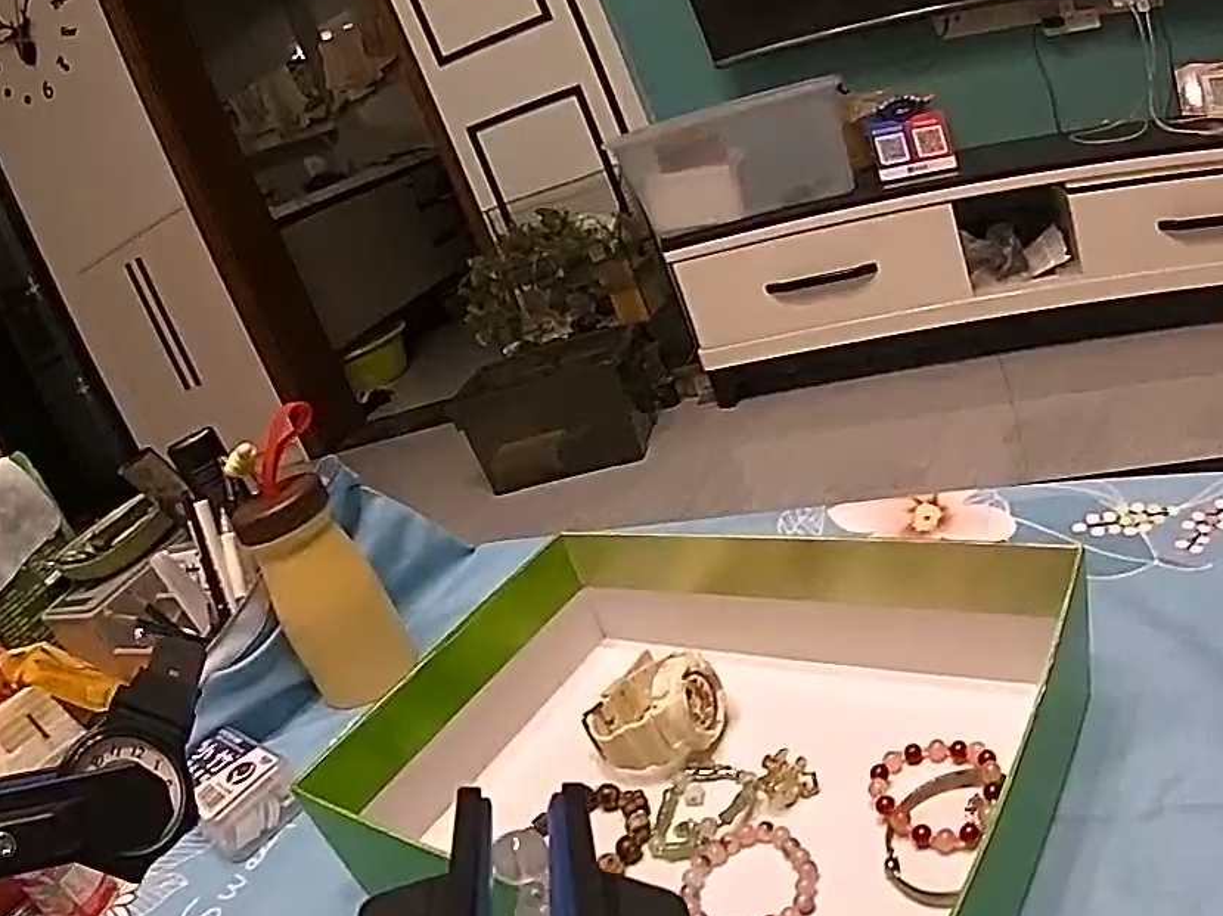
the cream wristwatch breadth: 6.3 cm
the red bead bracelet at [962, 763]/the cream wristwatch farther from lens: The cream wristwatch
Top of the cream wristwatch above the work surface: 4.1 cm
